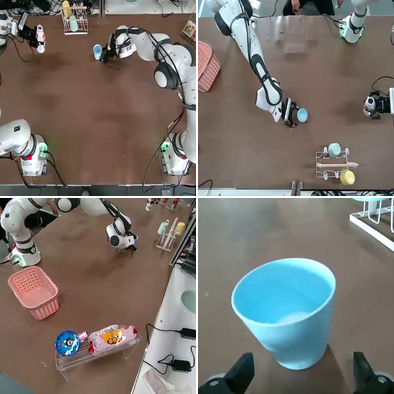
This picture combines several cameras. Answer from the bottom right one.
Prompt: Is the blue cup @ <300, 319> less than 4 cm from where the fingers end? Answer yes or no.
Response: no

